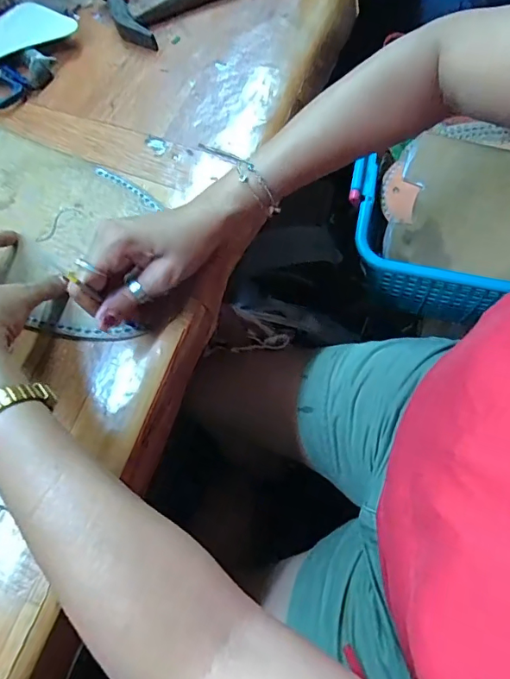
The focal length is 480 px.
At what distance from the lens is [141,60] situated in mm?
499

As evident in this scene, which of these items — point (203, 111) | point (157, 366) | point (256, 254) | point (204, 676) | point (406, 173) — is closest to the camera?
point (204, 676)

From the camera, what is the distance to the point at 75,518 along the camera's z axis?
0.893ft

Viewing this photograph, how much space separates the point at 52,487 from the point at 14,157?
346mm

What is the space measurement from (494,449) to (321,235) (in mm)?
649

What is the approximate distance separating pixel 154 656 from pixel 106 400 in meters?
0.18

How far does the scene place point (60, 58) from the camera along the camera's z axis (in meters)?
0.51

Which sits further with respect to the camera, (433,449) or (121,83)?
(121,83)

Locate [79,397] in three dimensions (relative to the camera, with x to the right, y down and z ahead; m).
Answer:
(-0.136, 0.043, 0.386)

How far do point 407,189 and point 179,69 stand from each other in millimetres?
298

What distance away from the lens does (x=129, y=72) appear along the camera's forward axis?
496 mm

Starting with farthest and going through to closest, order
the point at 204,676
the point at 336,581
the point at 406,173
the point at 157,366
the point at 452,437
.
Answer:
the point at 406,173 → the point at 336,581 → the point at 157,366 → the point at 452,437 → the point at 204,676

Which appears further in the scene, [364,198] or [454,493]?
[364,198]

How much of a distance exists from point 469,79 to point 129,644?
387 mm

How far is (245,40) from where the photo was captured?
488 mm

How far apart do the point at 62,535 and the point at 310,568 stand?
339 millimetres

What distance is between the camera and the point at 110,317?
0.36m

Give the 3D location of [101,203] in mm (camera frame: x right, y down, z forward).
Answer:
(-141, -127, 434)

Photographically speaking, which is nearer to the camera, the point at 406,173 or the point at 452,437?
the point at 452,437

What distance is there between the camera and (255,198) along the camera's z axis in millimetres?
357

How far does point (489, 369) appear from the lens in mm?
264

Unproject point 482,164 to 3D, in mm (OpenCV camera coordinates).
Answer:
(269, -208, 542)

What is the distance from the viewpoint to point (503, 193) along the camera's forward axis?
537 millimetres
